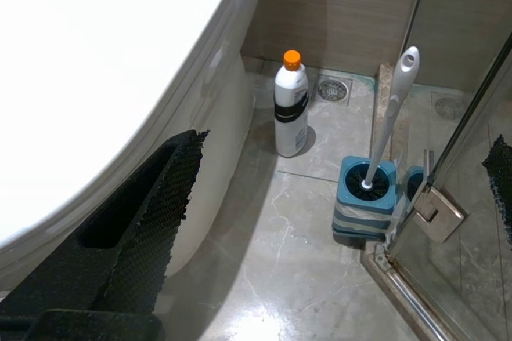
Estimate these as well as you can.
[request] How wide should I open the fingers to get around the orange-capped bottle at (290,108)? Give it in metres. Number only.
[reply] 0.070
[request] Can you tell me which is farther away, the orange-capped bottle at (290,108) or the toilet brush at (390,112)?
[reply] orange-capped bottle
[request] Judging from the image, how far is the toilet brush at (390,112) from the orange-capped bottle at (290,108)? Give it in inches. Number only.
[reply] 11.9
